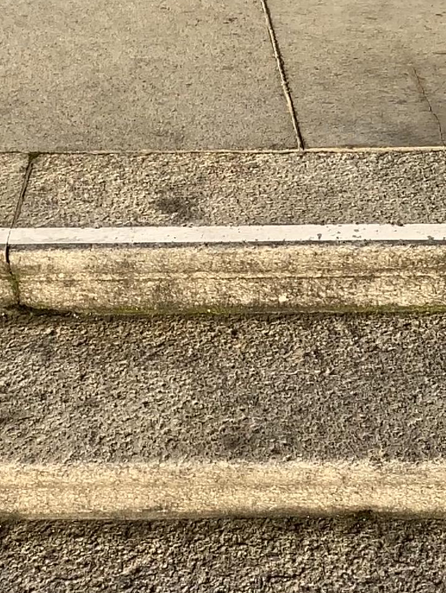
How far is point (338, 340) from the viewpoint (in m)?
1.50

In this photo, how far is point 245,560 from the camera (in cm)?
131

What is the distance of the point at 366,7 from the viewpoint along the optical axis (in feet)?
8.07

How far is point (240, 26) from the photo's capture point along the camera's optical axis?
91.5 inches

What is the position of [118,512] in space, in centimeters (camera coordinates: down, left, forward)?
(30, 14, 137)

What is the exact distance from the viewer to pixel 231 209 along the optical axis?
1.54m

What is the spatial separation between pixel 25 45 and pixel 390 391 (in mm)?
1270

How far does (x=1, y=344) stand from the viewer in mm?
1475

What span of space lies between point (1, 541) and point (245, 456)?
0.35 m

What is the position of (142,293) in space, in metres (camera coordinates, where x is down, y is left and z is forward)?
(0.00, 0.12, 1.53)

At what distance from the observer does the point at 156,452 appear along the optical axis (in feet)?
4.31

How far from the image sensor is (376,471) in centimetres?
132

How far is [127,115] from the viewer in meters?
1.86

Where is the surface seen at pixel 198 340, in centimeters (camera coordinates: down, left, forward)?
(7, 4, 149)
